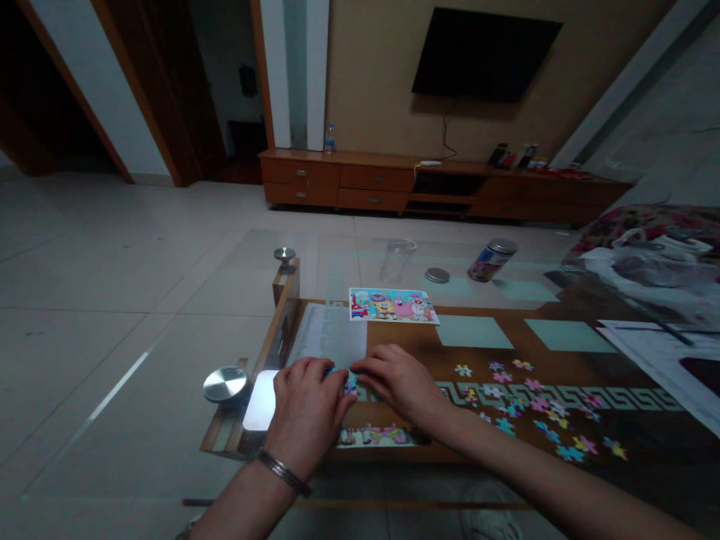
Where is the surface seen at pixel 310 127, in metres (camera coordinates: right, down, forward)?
(-0.323, -1.227, 1.509)

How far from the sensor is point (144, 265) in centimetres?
102.4

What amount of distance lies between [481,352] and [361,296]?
0.550 meters

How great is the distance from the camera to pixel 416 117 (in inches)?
60.45

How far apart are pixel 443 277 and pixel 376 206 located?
48.56 inches

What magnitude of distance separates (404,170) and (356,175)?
30.2 cm

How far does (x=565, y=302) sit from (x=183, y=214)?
199.6 cm

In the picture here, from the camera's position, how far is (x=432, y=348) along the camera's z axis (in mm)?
754

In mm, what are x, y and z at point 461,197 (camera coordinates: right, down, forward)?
(674, -642, 1628)

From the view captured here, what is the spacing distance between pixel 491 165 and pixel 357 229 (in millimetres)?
1179

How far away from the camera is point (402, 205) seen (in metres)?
1.629

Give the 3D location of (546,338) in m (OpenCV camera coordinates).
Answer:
(0.320, 0.156, 0.433)

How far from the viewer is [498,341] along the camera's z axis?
414 millimetres

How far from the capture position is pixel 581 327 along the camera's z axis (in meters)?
0.475

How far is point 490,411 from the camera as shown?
0.310m

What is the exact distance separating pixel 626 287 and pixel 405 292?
0.515m

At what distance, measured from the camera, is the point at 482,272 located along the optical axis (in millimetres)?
533

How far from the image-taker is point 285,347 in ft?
2.146
